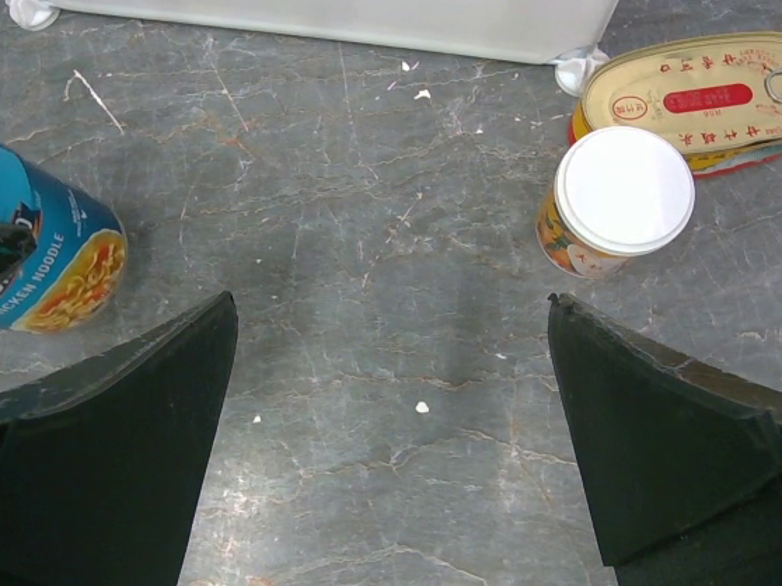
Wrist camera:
> To start with the rightmost of the two items in the image, which should the arm pick up, the tall blue-label can at [62, 285] or the small white-topped can at [618, 201]?
the small white-topped can
> If you tore the picture into two strips with a vertical tear separating the small white-topped can at [618, 201] from the tall blue-label can at [62, 285], which strip would the small white-topped can at [618, 201] be on, the right or left strip?
right
